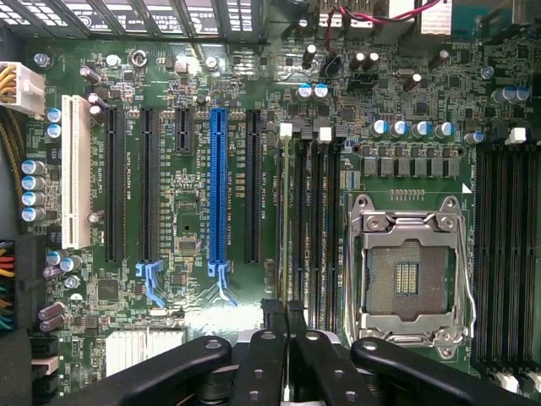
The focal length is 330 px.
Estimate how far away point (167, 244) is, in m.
0.20
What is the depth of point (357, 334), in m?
0.20
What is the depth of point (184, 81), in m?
0.20
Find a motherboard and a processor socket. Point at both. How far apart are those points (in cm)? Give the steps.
Motherboard: pixel (239, 177), depth ≈ 20.2 cm
Processor socket: pixel (407, 278), depth ≈ 20.4 cm
Offset across the image ≈ 12.0 cm
Depth offset = 20.4 - 20.2 = 0.2 cm
Straight-line distance = sqrt(offset across the image^2 + depth offset^2) = sqrt(12.0^2 + 0.2^2) = 12.0 cm
